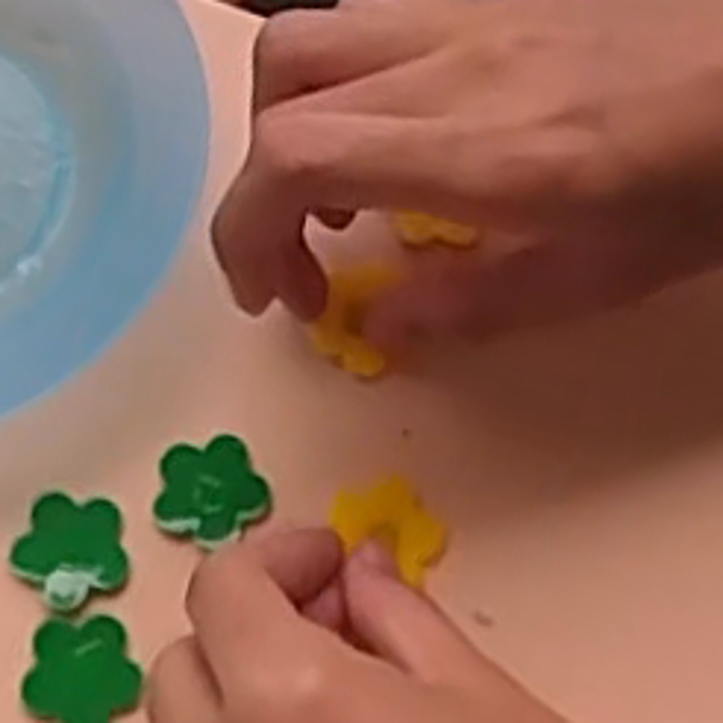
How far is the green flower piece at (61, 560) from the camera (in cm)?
33.4
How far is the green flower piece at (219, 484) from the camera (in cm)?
33.8
